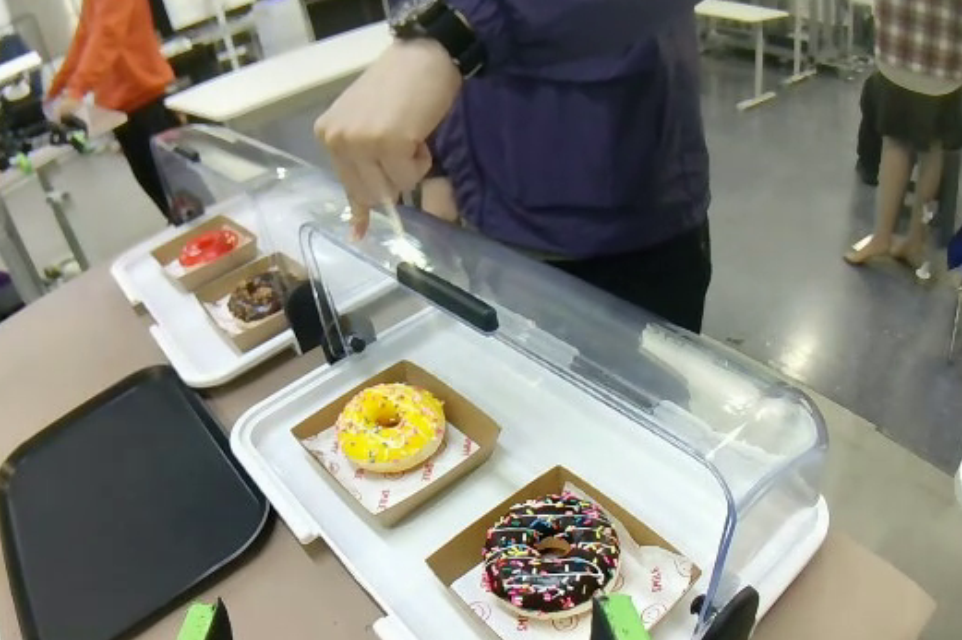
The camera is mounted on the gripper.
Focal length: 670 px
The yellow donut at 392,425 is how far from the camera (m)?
Roughly 0.584 m.

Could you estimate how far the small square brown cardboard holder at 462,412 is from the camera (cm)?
The camera is 57.2 cm from the small square brown cardboard holder at 462,412.

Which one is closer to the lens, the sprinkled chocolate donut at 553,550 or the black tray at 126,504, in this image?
The closer one is the sprinkled chocolate donut.

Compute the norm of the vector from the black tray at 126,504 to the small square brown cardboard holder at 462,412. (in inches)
Looks like 13.3 in.

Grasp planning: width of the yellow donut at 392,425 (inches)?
Roughly 3.6 in.

